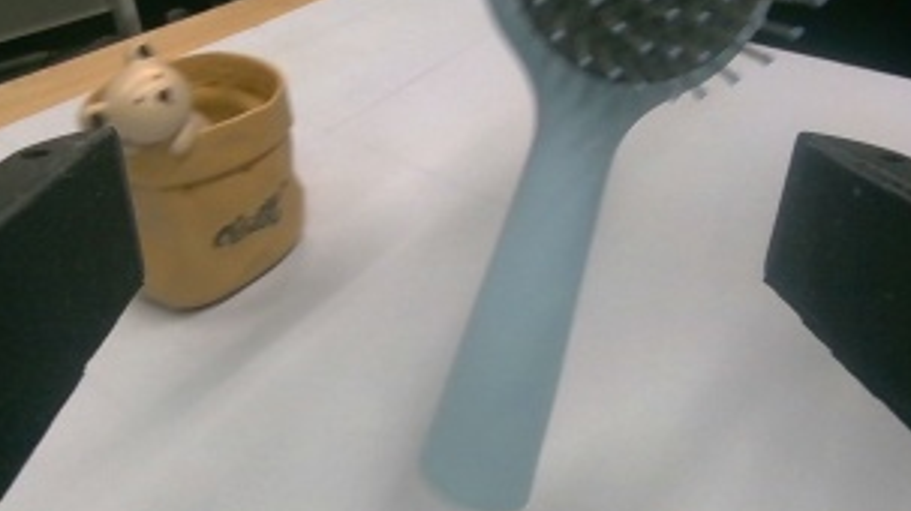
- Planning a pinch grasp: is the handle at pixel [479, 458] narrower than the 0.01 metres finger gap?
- No.
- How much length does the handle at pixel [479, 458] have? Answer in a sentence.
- In the real world, the longest dimension of the handle at pixel [479, 458] is about 0.097 metres.
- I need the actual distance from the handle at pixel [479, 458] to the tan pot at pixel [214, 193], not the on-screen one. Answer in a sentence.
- Going straight from the handle at pixel [479, 458] to the tan pot at pixel [214, 193] covers 0.138 metres.
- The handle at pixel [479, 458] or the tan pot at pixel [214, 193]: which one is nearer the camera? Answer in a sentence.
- Of the two, the handle at pixel [479, 458] and the tan pot at pixel [214, 193], the one nearest the camera is the handle.
